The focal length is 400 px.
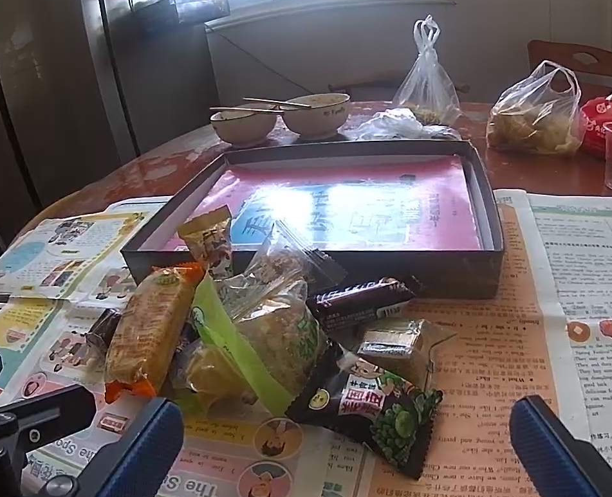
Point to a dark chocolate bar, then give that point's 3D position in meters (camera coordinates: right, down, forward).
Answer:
[360, 297], at (0.032, 0.029, 0.228)

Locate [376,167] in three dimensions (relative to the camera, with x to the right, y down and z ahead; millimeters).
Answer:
(79, -94, 445)

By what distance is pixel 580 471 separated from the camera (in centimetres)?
6.0

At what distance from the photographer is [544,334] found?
0.215m

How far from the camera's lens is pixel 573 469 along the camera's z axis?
0.202 feet

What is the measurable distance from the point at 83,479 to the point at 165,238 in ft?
1.075

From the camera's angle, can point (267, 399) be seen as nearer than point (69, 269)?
Yes

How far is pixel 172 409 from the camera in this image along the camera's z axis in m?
0.103

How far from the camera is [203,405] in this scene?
20.5 cm

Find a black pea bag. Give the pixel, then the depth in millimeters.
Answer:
(373,406), 170 millimeters

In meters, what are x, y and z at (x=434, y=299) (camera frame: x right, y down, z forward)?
(0.089, 0.035, 0.263)

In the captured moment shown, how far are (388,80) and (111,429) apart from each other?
138.3cm

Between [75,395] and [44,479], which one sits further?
[44,479]

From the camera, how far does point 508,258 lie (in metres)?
0.286

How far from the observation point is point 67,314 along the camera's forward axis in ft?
1.061

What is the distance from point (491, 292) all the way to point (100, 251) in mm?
408

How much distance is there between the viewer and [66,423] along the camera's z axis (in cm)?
12.5

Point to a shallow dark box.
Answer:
(489, 223)

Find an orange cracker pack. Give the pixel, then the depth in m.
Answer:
(151, 329), 0.212 m

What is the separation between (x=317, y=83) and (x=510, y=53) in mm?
727

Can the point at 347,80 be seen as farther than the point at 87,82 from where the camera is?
Yes
